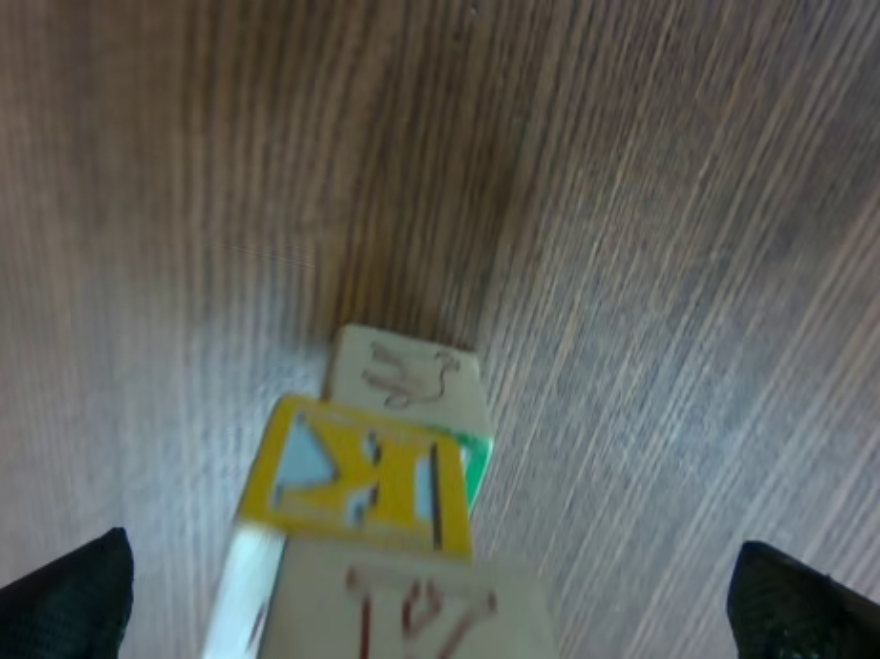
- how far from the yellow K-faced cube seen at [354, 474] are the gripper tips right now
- Looks like 2.3 cm.
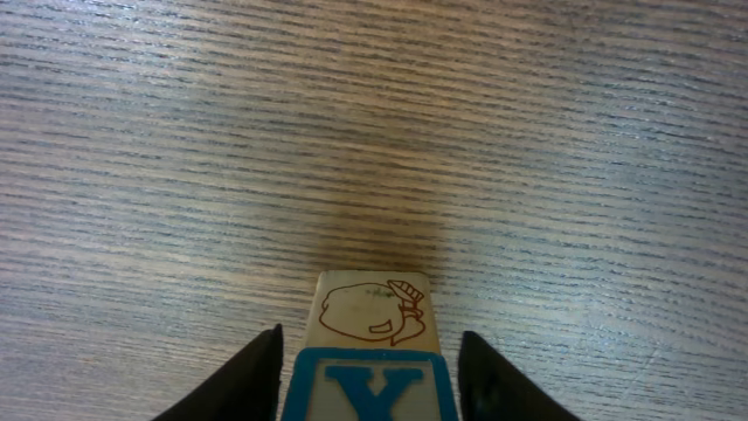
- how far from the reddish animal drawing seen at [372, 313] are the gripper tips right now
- Looks like 1.4 cm.
